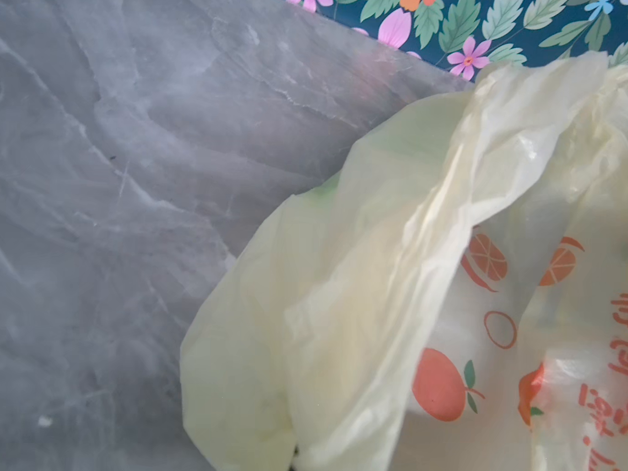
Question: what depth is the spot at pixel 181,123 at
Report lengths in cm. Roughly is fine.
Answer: Around 25 cm

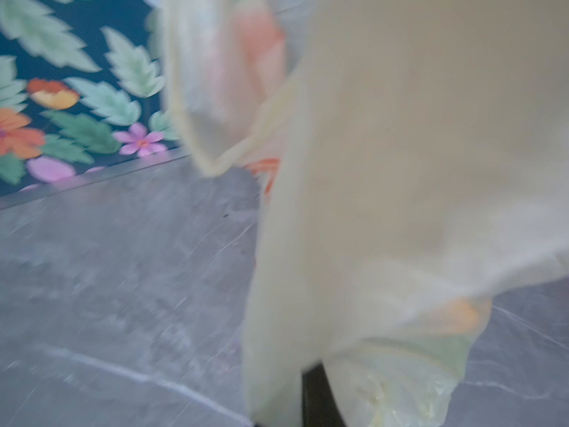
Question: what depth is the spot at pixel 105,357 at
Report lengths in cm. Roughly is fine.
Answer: Around 25 cm

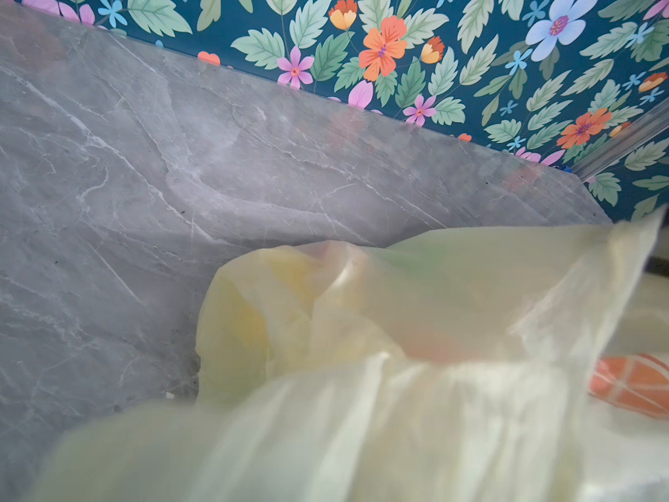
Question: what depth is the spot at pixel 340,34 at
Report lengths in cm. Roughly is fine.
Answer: Around 42 cm

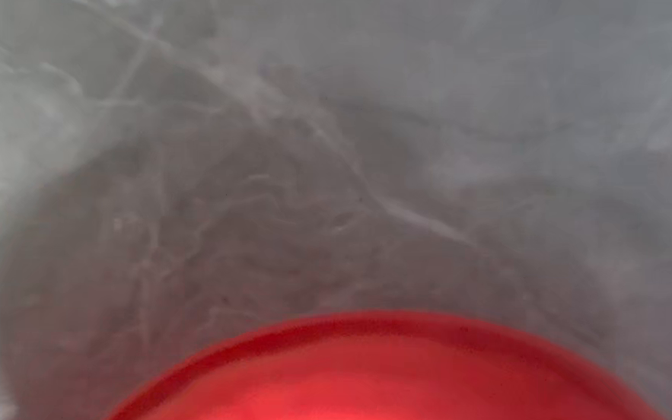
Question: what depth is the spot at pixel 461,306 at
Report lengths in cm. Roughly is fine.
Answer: Around 12 cm

